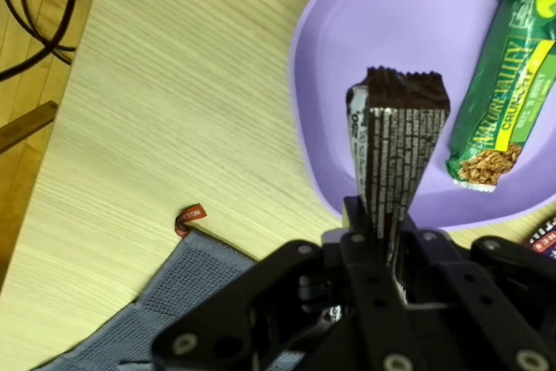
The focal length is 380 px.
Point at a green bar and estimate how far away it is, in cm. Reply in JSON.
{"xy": [516, 98], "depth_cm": 21.4}
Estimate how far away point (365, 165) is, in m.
0.13
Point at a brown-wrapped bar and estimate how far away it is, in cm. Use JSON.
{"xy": [400, 149], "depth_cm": 12.5}
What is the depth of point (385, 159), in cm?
12.7
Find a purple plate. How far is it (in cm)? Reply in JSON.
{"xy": [362, 41], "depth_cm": 23.2}
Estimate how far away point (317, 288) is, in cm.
12.0
